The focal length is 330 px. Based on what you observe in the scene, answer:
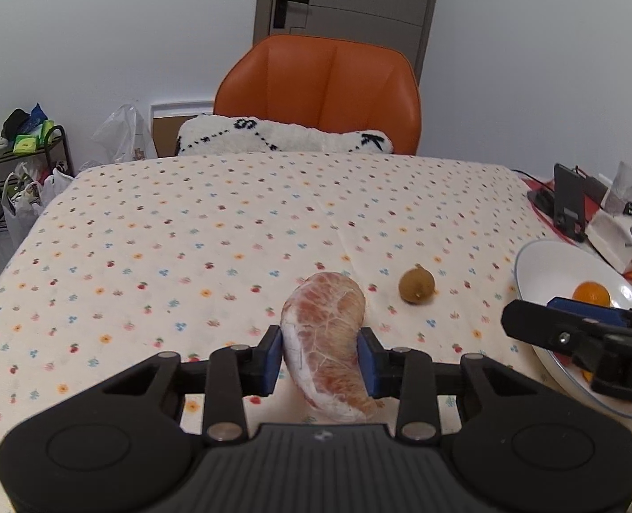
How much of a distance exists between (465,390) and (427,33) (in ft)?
6.10

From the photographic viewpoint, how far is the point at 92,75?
1157 mm

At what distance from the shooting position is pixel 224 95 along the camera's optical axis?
0.69 metres

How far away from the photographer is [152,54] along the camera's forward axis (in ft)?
3.94

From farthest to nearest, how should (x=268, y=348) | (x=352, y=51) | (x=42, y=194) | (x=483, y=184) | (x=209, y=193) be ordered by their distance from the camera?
(x=42, y=194) → (x=352, y=51) → (x=483, y=184) → (x=209, y=193) → (x=268, y=348)

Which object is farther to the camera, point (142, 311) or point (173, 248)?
point (173, 248)

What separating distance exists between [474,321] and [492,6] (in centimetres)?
142.1

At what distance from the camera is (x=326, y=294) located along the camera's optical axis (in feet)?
0.56

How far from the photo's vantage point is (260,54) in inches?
26.90

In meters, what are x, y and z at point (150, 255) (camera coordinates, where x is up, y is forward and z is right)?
(0.001, 0.258, -0.141)

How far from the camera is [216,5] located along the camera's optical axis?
1135 mm

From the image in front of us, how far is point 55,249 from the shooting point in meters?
0.25

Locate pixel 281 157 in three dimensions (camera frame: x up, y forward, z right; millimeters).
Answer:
(135, 436, -47)

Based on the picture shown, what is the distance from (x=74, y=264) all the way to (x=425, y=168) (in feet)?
1.52

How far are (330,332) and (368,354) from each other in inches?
1.34

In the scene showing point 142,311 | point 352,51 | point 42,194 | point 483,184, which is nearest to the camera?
point 142,311

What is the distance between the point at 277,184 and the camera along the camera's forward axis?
1.222 ft

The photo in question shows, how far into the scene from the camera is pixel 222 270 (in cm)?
25.5

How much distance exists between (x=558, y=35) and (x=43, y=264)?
1.37m

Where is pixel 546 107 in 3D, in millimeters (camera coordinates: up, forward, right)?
(507, 841, 779)

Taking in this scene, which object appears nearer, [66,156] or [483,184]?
[483,184]

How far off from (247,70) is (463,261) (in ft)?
2.17

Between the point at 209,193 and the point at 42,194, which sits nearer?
the point at 209,193
